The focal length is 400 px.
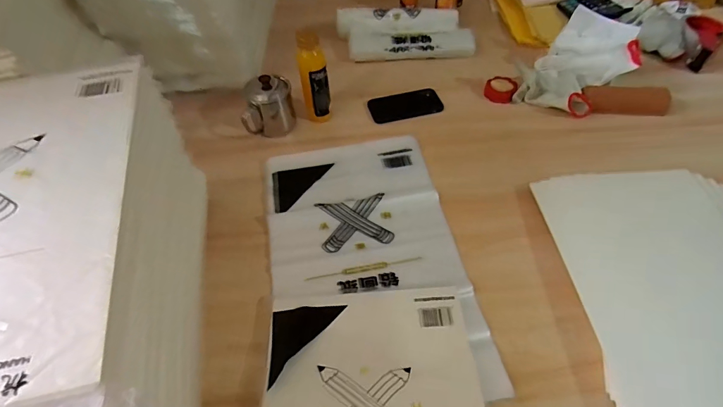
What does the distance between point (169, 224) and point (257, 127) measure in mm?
352

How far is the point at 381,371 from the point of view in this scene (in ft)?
1.527

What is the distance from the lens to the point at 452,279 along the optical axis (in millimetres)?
570

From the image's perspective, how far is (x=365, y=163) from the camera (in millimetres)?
718

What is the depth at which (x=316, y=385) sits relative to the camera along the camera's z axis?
17.71 inches

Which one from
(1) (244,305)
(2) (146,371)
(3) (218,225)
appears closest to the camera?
(2) (146,371)

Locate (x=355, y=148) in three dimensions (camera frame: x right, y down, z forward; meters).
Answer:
(-0.011, -0.103, 0.748)

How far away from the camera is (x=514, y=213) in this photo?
637mm

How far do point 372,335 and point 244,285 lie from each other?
0.213m

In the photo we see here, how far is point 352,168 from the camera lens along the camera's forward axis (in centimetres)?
71.1

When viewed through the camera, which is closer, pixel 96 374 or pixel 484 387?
pixel 96 374

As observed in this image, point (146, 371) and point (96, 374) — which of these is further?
point (146, 371)

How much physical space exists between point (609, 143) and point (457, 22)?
44.5cm

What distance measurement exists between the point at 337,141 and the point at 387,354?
17.29 inches

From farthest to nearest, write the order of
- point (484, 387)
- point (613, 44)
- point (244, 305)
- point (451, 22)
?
point (451, 22) > point (613, 44) > point (244, 305) > point (484, 387)

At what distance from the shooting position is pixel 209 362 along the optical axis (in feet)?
1.659

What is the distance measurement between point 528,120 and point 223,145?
23.51 inches

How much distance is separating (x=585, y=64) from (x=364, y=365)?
718mm

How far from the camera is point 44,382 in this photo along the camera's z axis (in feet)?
0.808

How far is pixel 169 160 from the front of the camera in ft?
1.693

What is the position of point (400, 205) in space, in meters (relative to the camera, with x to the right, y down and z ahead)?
(0.065, 0.004, 0.653)

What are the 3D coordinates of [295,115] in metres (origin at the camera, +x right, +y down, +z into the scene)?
(-0.133, -0.177, 0.798)

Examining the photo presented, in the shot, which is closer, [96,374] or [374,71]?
[96,374]
